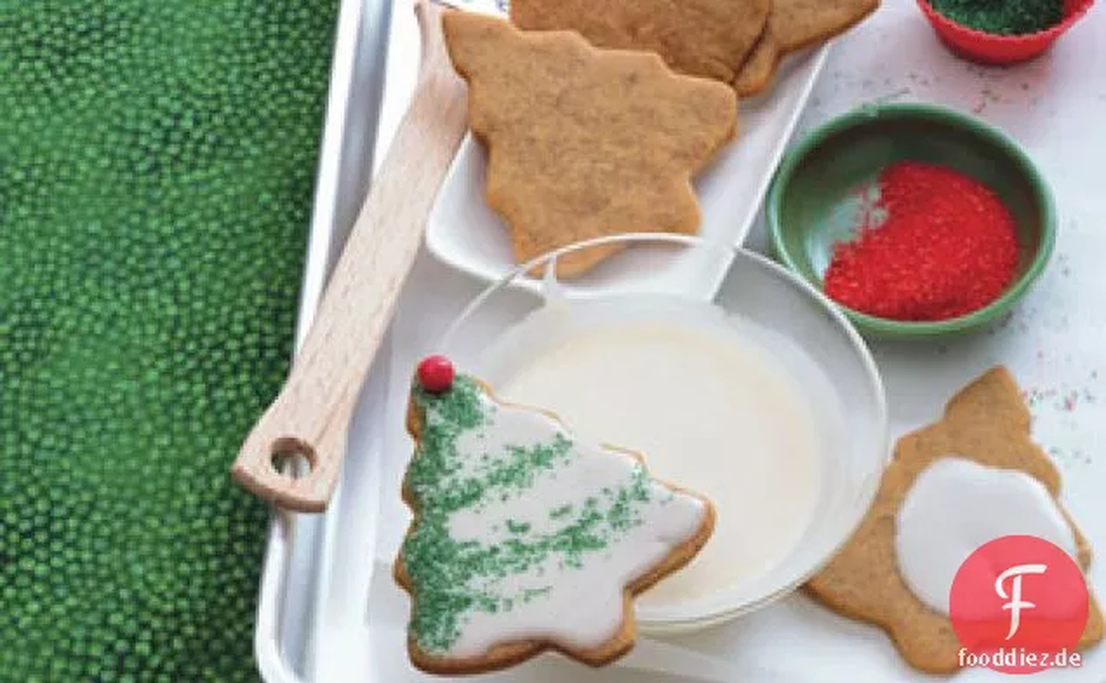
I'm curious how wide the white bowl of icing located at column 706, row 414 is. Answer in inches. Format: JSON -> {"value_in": 5.0}
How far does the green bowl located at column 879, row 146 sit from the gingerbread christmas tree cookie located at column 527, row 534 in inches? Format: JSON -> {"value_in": 8.1}
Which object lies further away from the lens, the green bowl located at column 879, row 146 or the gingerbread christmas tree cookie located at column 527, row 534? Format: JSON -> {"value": "green bowl"}
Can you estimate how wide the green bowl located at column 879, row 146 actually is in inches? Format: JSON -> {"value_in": 3.6}
